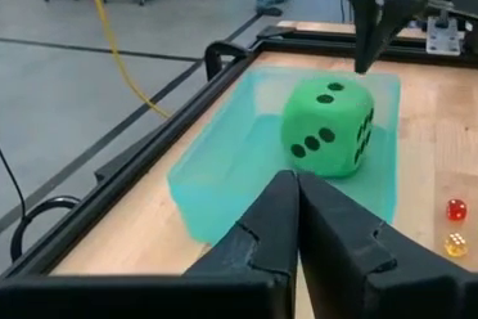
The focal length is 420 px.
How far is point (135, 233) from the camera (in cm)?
38.1
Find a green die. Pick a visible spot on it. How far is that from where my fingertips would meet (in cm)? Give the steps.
Where the fingertips would meet: at (295, 185), depth ~ 11.0 cm
Green die: at (348, 88), depth ~ 42.0 cm
Forward = object depth - fingertip depth = 42.0 - 11.0 = 31.0 cm
Right of the fingertips ~ 8.3 cm
Down from the fingertips ~ -4.4 cm
Total distance = sqrt(forward**2 + right**2 + down**2) = sqrt(31.0**2 + 8.3**2 + (-4.4)**2) = 32.4 cm
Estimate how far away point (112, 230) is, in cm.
38.5
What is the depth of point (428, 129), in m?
0.504
